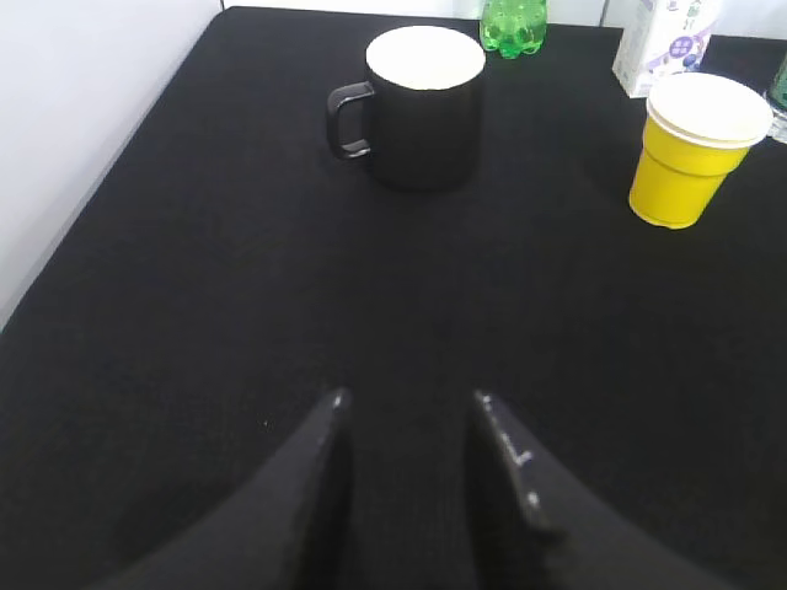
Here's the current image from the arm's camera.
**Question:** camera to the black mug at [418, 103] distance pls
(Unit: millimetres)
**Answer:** about 385 millimetres

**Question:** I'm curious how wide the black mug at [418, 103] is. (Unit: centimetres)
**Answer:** about 10.4 centimetres

